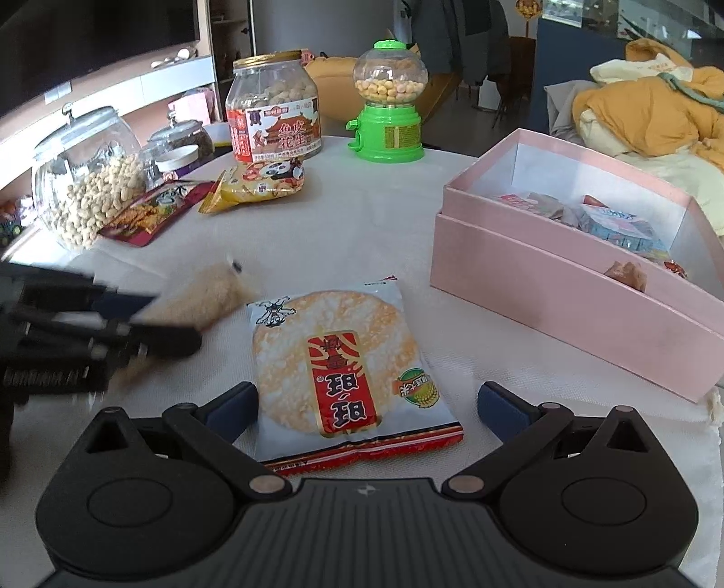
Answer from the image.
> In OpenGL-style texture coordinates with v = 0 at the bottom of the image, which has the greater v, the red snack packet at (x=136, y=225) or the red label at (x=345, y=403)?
The red snack packet
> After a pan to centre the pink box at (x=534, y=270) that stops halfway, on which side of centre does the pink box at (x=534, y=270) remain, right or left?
Right
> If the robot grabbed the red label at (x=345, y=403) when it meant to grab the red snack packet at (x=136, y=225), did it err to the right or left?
Right
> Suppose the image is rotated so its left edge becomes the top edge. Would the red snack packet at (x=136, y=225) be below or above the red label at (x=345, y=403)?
Above
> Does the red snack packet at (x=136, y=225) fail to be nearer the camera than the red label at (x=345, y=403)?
Yes
